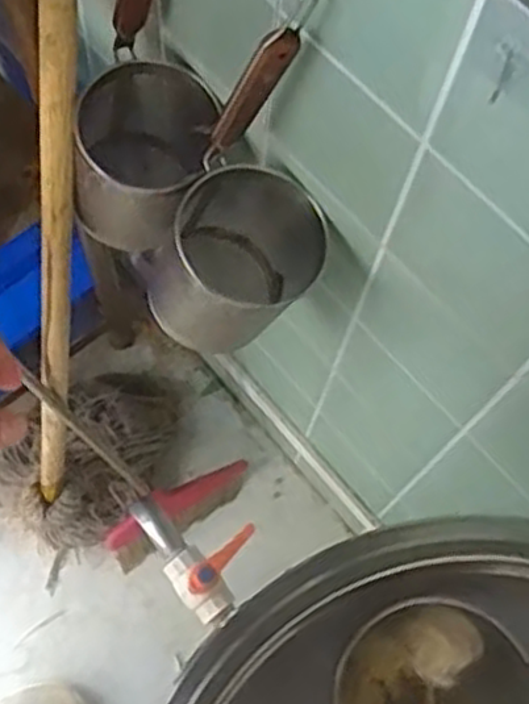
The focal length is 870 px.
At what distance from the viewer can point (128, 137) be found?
0.92 metres

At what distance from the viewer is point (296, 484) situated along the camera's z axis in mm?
1382

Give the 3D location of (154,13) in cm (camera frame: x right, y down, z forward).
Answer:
(-9.7, -29.9, 75.6)

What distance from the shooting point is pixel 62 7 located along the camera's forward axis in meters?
0.69

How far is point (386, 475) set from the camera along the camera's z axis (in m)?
1.17

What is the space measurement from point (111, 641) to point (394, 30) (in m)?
1.03

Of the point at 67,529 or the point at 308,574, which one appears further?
the point at 67,529

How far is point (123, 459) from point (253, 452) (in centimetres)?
21.4

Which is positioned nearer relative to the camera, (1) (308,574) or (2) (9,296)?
(1) (308,574)

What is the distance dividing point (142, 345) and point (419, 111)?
91.7 centimetres

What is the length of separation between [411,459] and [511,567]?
22.07 inches

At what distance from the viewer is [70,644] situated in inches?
50.47

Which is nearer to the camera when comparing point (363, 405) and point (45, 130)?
point (45, 130)

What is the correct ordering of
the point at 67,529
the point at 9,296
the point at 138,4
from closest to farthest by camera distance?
the point at 138,4 < the point at 9,296 < the point at 67,529

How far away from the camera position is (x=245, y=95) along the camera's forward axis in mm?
635

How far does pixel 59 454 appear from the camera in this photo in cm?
119.1

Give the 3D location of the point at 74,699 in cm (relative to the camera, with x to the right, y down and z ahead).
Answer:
(-27.9, 50.8, 127.7)

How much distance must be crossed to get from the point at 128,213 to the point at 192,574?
1.387ft

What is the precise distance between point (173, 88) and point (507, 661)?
1.961 feet

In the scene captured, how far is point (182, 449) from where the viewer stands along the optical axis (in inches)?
52.11

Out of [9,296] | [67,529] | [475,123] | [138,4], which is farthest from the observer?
[67,529]

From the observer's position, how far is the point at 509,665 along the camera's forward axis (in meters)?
0.59

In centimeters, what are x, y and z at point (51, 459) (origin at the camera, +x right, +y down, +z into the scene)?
(-29.2, 14.8, 118.5)
